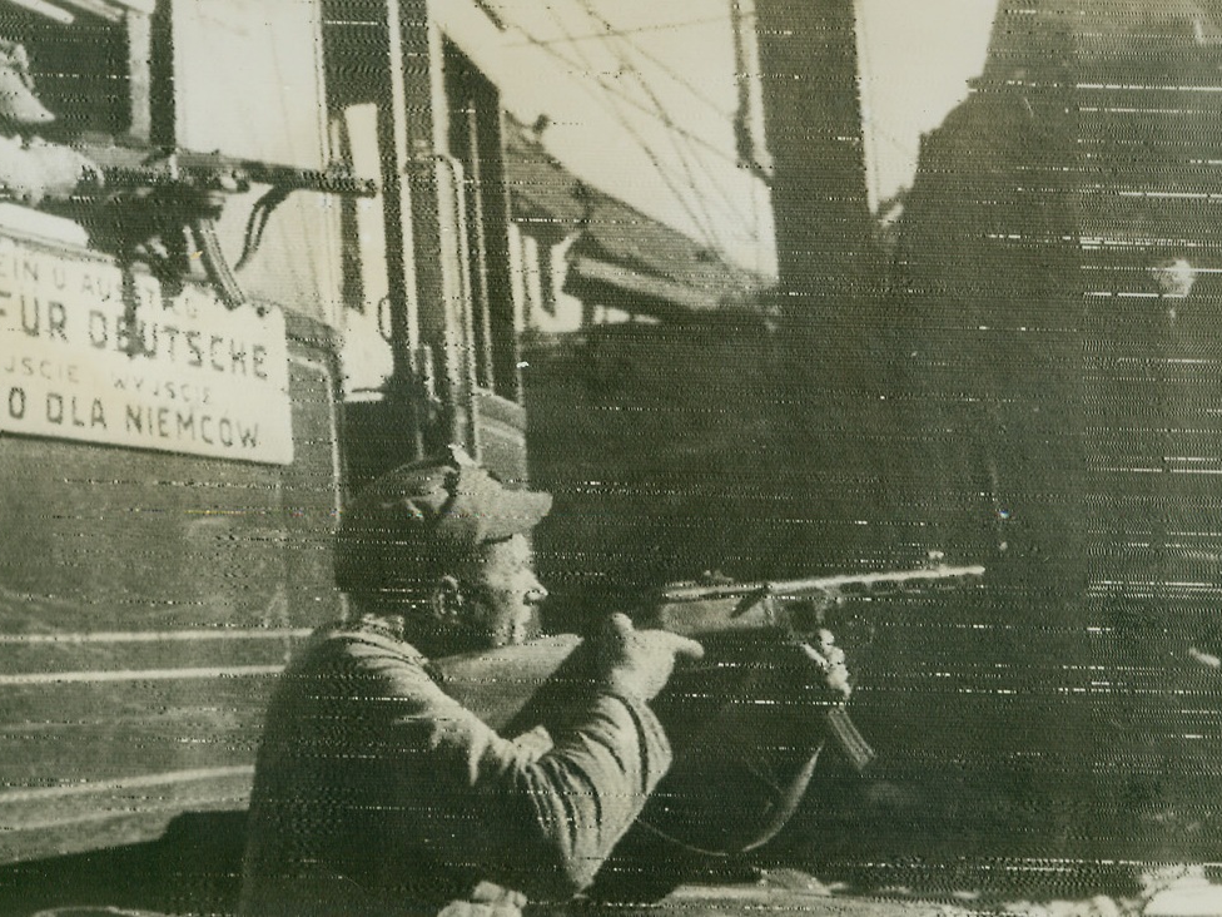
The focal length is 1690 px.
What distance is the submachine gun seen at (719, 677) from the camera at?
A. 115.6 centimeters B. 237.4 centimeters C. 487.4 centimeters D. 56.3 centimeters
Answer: B
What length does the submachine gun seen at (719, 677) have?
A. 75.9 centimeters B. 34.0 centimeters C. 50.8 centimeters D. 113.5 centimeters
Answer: A
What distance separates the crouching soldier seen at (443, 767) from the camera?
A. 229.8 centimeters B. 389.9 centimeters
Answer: A
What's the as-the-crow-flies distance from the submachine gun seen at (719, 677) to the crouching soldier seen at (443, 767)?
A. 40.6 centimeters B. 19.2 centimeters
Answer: A
